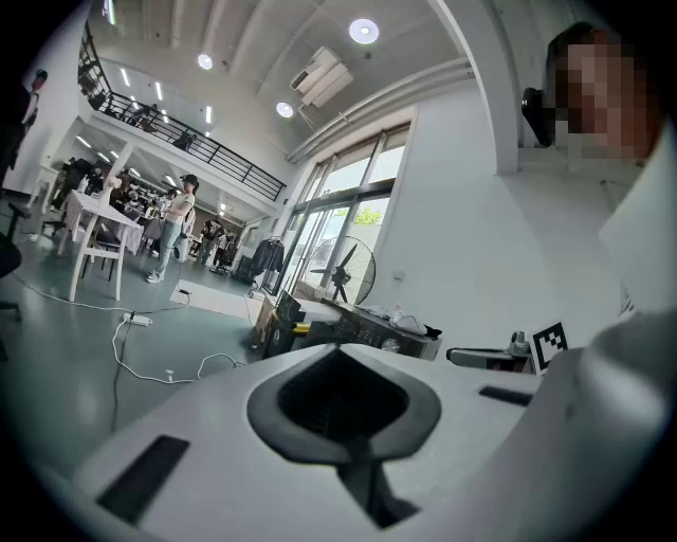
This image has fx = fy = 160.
distance from the surface at (x=458, y=265) to the machine at (x=365, y=331): 0.99 m.
the surface at (x=355, y=307) ↔ the surface at (x=307, y=123) distance: 5.64 m.
greater camera distance (the surface at (x=458, y=265), the machine at (x=365, y=331)): The surface at (x=458, y=265).
